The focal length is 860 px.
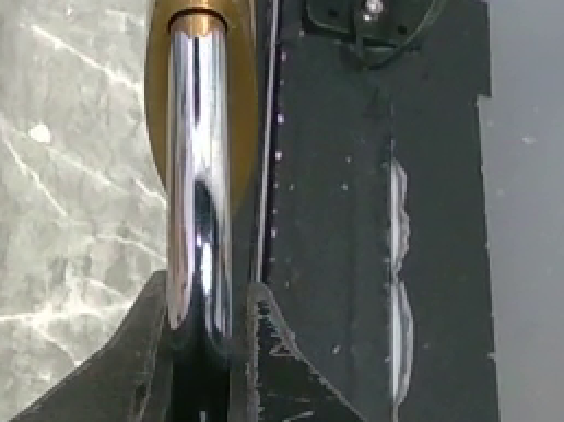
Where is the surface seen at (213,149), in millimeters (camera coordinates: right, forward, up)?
(-9, 111, 8)

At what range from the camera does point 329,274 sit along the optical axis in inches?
16.08

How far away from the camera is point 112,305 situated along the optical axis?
0.372 meters

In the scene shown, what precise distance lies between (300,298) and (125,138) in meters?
0.111

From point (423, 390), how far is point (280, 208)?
4.24 inches

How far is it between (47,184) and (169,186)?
28.6 centimetres

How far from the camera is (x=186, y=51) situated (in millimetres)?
112

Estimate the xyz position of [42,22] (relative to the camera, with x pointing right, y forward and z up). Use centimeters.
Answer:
(-11.7, 41.3, 9.2)

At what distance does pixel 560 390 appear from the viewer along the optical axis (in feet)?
1.385

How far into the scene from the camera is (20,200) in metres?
0.376

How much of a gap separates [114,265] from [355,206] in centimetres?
12.3

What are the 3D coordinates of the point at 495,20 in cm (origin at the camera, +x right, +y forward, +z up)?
(12.4, 50.3, 11.1)

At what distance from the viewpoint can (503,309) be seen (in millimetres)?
430

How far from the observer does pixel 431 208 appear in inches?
17.24

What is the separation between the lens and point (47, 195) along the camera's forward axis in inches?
14.99

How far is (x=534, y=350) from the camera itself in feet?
1.398
